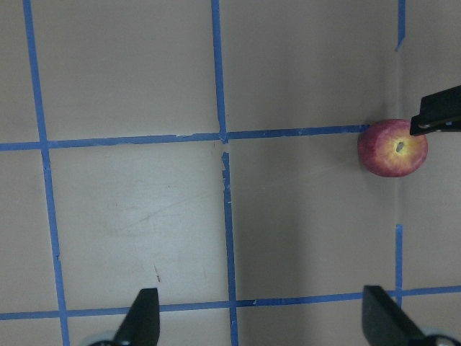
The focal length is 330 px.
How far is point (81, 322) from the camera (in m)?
0.47
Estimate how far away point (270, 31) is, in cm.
43.6
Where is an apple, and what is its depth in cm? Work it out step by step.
Position in the image: (392, 153)
Endpoints: (392, 119), (392, 176)
Apparent span = 176 - 119 = 57 px
Physical span ~ 6.9 cm
Distance = focal length * physical span / apparent span = 330 * 6.9 / 57 = 39.9 cm
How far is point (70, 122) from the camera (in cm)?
44.2
